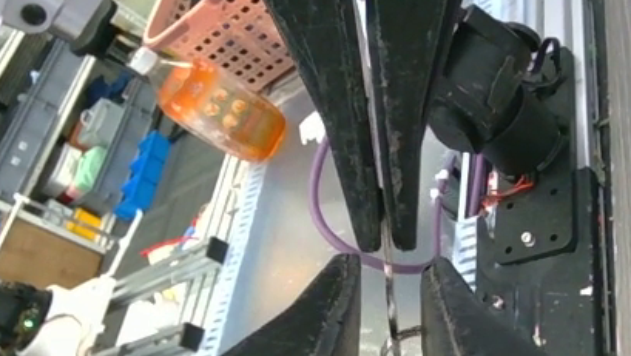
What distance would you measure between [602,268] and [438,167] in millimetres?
212

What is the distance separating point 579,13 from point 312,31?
1.715 feet

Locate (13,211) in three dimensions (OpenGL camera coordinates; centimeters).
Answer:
(-145.3, -16.7, -344.5)

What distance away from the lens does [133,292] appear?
984 mm

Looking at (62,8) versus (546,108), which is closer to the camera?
(546,108)

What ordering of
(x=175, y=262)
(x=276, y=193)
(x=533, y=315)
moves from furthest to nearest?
(x=175, y=262), (x=276, y=193), (x=533, y=315)

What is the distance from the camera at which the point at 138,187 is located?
3.691 m

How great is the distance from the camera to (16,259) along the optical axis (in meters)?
3.401

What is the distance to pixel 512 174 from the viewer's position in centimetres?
51.9

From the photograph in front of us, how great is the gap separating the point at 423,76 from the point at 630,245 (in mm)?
355

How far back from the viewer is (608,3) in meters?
0.560

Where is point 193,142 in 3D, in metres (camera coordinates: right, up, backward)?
(-0.614, 0.182, -3.560)

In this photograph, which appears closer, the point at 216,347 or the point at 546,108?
the point at 546,108

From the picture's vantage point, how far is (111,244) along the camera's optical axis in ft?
12.209

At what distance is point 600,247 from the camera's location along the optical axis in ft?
1.500

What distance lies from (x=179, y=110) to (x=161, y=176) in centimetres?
294.7

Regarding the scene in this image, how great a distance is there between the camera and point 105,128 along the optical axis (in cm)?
391.8

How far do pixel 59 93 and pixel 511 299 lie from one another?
3841 mm

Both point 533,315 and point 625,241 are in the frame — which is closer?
point 625,241

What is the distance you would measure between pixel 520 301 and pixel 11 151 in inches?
142.63

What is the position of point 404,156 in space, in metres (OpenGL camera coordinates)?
(0.020, 0.005, -0.149)

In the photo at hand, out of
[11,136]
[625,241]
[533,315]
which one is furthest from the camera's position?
[11,136]

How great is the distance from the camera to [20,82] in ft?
12.944
